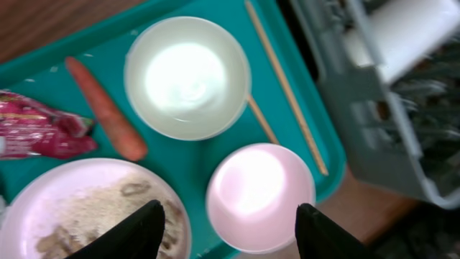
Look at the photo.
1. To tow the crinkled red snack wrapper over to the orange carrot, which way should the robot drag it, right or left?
right
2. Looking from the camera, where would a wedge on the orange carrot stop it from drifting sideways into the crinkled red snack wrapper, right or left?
left
